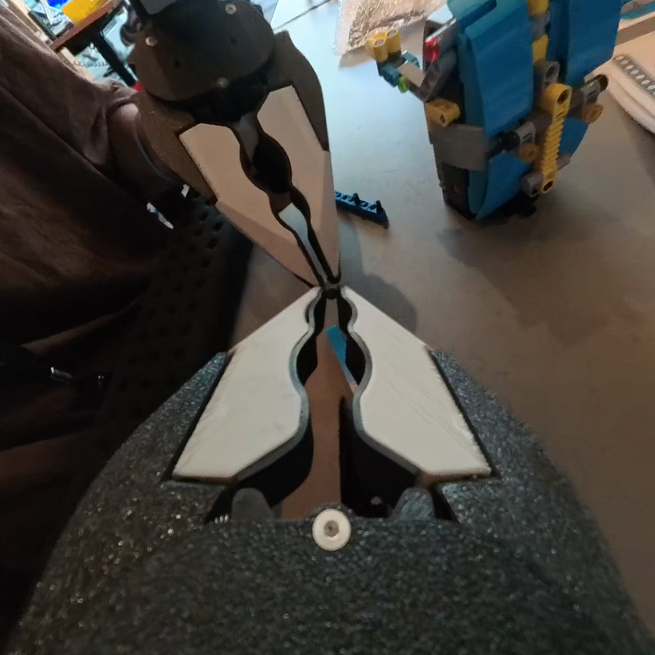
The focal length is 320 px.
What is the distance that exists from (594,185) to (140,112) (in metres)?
0.26

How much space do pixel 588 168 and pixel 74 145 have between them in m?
0.42

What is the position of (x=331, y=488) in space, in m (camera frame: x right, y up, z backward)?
(0.003, -0.087, -0.176)

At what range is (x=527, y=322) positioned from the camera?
17.3 centimetres

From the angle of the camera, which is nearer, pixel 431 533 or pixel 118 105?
pixel 431 533

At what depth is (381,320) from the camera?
0.355 ft

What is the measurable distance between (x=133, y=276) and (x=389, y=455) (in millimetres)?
345

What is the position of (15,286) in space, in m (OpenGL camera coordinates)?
(-0.233, 0.031, -0.249)

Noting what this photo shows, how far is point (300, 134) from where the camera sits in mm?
161

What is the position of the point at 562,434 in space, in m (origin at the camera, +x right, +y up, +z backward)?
(0.107, -0.048, -0.145)

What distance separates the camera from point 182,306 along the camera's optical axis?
270 millimetres

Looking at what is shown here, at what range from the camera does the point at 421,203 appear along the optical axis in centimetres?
24.4

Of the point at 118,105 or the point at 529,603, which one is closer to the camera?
the point at 529,603

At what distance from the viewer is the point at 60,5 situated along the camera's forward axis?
251.0 cm

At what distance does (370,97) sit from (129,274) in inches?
12.28

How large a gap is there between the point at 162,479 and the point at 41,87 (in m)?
0.39

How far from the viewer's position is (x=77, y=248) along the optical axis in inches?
11.65

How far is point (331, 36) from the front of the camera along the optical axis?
0.46 meters

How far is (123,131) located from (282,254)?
277 millimetres

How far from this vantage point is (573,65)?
136 millimetres
